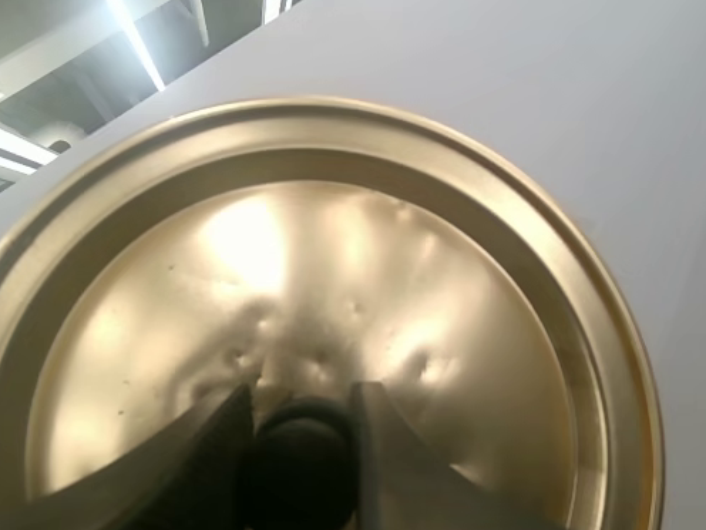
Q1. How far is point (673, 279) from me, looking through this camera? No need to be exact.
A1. 52 cm

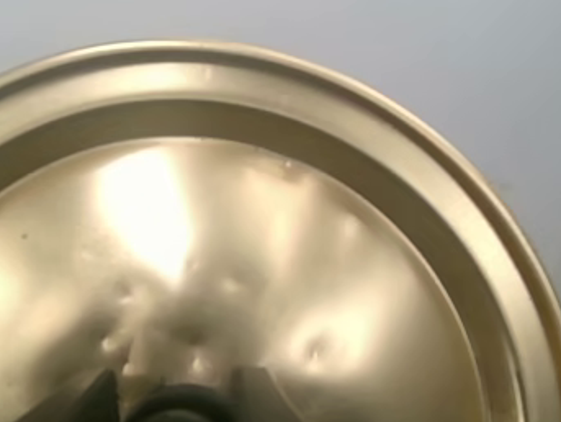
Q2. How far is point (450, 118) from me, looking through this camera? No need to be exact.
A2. 48 cm

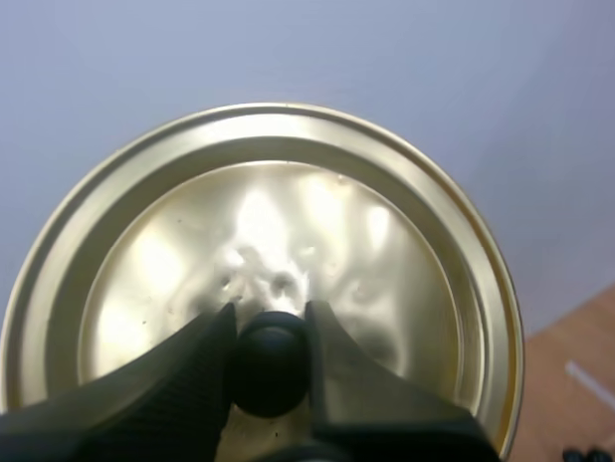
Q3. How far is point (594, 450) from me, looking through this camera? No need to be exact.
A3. 39 cm

